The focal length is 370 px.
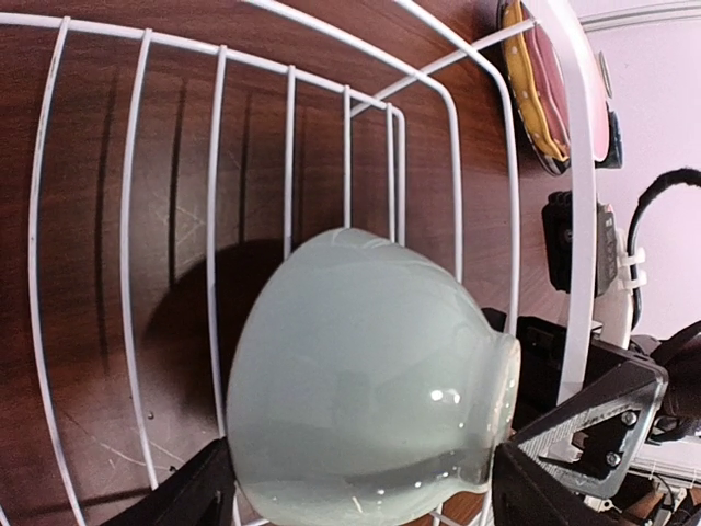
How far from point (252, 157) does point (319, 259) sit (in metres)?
0.077

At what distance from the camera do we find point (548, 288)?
432 mm

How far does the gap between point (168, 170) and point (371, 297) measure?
0.096 meters

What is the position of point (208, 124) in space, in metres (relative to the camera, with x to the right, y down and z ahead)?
(-0.063, -0.062, 0.136)

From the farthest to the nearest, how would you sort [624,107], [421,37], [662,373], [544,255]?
[624,107]
[544,255]
[421,37]
[662,373]

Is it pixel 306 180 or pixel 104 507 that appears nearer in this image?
pixel 104 507

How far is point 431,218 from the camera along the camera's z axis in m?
0.244

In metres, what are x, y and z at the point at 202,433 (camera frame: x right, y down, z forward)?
(-0.069, 0.069, 0.140)

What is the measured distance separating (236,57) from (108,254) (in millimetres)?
94

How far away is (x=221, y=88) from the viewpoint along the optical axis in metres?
0.133

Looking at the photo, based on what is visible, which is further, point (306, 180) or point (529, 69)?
point (529, 69)

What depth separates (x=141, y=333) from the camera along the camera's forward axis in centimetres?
12.3

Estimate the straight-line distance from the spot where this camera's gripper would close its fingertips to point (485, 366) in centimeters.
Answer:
4.3

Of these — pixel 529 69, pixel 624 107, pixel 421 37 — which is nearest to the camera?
pixel 421 37

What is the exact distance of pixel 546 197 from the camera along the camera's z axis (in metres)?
0.413

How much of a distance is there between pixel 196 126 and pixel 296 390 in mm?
112

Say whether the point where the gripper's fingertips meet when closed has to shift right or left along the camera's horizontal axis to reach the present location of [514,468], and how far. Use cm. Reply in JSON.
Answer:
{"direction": "right", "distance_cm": 3.7}

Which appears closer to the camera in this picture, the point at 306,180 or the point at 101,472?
the point at 101,472

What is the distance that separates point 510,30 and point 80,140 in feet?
0.593

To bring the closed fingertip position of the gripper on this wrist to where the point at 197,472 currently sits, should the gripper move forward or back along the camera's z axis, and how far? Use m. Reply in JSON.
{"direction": "back", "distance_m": 0.021}

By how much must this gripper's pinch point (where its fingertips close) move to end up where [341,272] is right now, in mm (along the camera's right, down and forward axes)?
(-6, -53, 6)

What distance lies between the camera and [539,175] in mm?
395

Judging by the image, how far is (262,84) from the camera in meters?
0.151

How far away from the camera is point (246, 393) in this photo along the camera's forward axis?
3.33 inches

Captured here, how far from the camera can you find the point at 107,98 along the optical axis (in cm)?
10.5

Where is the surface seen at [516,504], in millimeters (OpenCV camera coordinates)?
(39, 58, 74)

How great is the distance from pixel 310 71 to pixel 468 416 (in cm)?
17.0
